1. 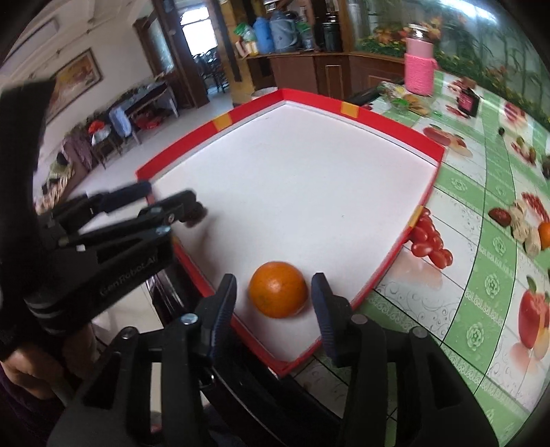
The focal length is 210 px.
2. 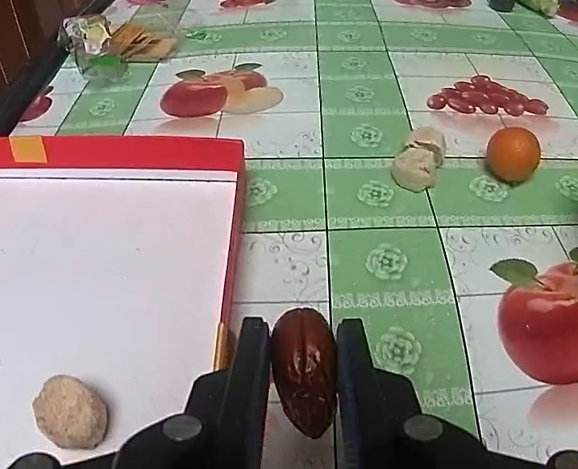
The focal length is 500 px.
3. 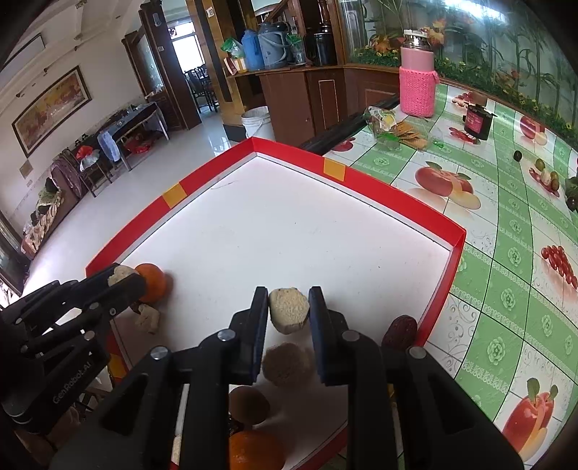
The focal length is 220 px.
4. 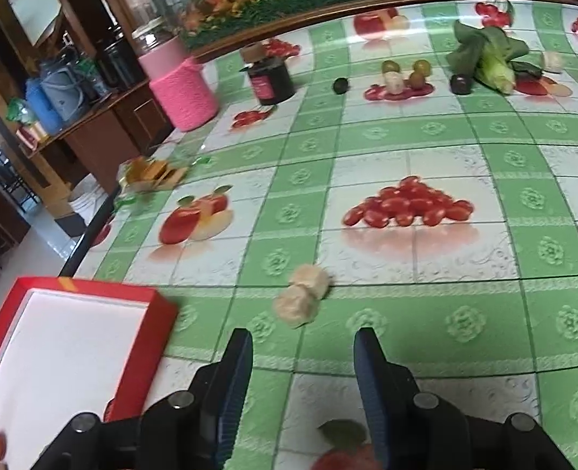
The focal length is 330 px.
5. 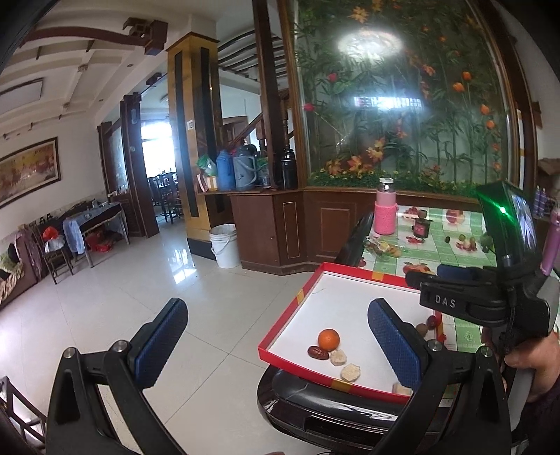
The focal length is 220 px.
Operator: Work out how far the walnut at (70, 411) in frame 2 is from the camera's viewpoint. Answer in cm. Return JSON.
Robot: {"value_cm": 16}
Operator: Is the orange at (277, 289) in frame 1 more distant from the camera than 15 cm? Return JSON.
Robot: {"value": false}
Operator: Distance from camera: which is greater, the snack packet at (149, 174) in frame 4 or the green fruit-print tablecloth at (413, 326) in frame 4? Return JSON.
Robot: {"value": "snack packet"}
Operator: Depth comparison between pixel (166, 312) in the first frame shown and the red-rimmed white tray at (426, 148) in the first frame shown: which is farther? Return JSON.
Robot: {"value": "red-rimmed white tray at (426, 148) in the first frame shown"}
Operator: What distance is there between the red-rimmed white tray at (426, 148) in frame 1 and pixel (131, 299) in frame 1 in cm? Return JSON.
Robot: {"value_cm": 138}
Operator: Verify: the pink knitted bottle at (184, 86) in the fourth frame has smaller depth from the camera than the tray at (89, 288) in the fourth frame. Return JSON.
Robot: {"value": false}
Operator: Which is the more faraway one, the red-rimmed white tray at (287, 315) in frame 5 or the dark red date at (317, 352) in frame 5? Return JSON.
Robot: {"value": "red-rimmed white tray"}
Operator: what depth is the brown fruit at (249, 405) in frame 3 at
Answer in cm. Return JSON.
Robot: {"value_cm": 9}
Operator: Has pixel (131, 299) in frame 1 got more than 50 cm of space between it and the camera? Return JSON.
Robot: {"value": true}
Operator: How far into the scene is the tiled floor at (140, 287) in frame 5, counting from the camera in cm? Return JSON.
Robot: {"value_cm": 181}
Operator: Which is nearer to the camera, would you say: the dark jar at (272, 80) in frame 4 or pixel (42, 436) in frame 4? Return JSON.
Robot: {"value": "pixel (42, 436) in frame 4"}
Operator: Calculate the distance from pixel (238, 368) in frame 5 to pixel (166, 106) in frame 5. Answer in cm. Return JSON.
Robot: {"value_cm": 540}
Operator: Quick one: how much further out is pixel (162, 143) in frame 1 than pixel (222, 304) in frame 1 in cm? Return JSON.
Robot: {"value_cm": 230}
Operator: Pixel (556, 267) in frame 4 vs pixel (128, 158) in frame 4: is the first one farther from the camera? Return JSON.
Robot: {"value": false}
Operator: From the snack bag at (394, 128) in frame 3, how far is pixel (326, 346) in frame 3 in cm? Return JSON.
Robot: {"value_cm": 28}
